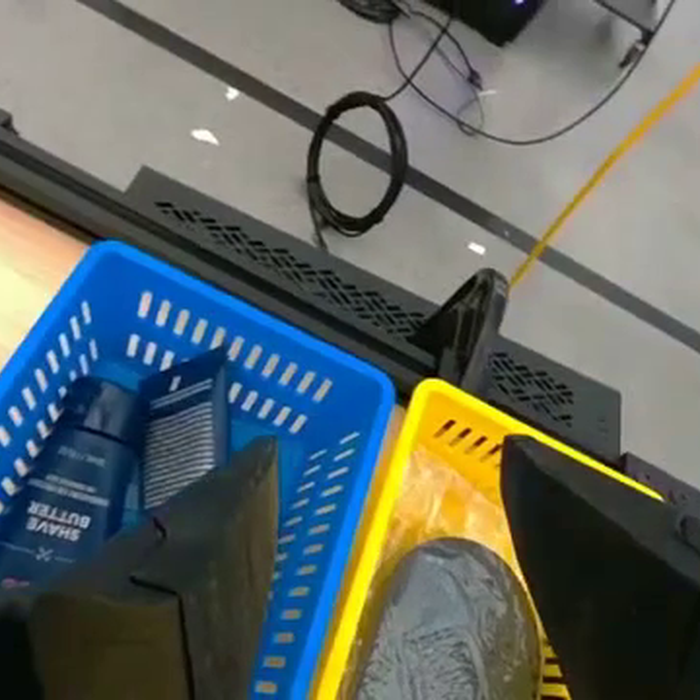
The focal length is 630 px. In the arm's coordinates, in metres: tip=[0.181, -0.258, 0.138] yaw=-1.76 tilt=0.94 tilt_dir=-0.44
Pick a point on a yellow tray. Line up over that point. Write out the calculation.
Yellow tray: at (455, 426)
Where the gripper would land: (229, 597)
Offset right in the picture: about 0.072 m
Offset up in the picture: about 0.059 m
Picture right, in the arm's axes = (cos(yaw), sin(yaw)) = (cos(-1.76), sin(-1.76)) = (-0.188, -0.982)
Picture up, in the arm's axes = (-sin(yaw), cos(yaw)) = (0.982, -0.188)
Move = offset right * picture right + offset up * picture up = 0.072 * (-0.188, -0.982) + 0.059 * (0.982, -0.188) = (0.044, -0.082) m
Target = tip + move = (0.181, -0.258) + (0.044, -0.082) = (0.225, -0.340) m
Distance to move = sqrt(0.044^2 + (-0.082)^2) = 0.093 m
Lined up already (within 0.02 m)? 0.093 >= 0.02, so no
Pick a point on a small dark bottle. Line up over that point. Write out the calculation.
Small dark bottle: at (63, 518)
Where the gripper would land: (229, 597)
Offset right in the picture: about -0.060 m
Offset up in the picture: about 0.016 m
Picture right, in the arm's axes = (cos(yaw), sin(yaw)) = (cos(-1.76), sin(-1.76)) = (-0.188, -0.982)
Picture up, in the arm's axes = (-sin(yaw), cos(yaw)) = (0.982, -0.188)
Move = offset right * picture right + offset up * picture up = -0.060 * (-0.188, -0.982) + 0.016 * (0.982, -0.188) = (0.027, 0.056) m
Target = tip + move = (0.181, -0.258) + (0.027, 0.056) = (0.208, -0.202) m
Distance to move = sqrt(0.027^2 + 0.056^2) = 0.062 m
Lined up already (within 0.02 m)? 0.062 >= 0.02, so no
